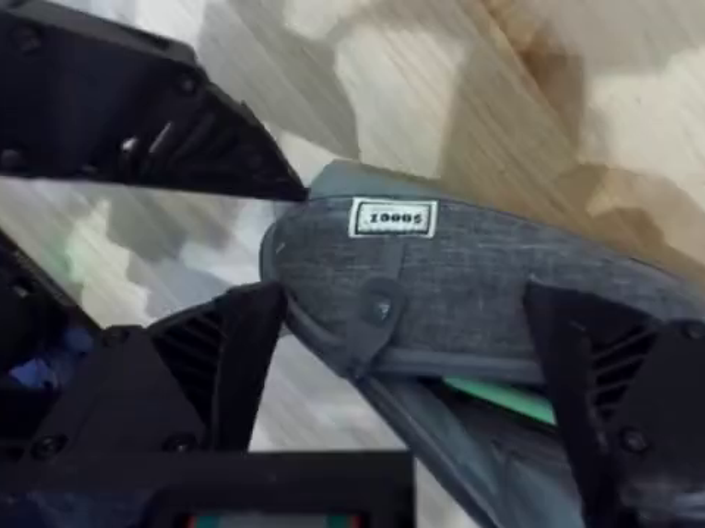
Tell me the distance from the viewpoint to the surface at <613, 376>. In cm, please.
The camera is 12.9 cm from the surface at <613, 376>.
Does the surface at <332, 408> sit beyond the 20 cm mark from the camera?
yes
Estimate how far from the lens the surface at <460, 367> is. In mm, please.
Close to 189 mm.
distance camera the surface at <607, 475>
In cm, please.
Looks like 10.3 cm.
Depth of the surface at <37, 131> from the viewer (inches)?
Somewhere near 5.6 in.
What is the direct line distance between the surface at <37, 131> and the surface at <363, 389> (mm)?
Straight line: 133 mm.
